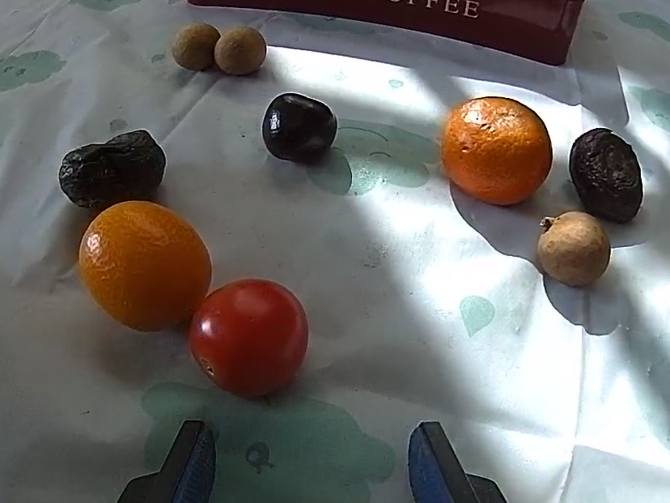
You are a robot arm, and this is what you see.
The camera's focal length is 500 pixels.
Edge to edge, how wide is the small glossy red tomato? Tell me briefly.
=> Roughly 3 cm.
Is the dark wrinkled purple fruit at x=603, y=159 or is the orange at x=144, y=262 the farther one from the camera? Tell me briefly.
=> The dark wrinkled purple fruit.
At what distance from the camera does the small glossy red tomato appear? Answer in a sentence.
=> The small glossy red tomato sits about 12 cm away.
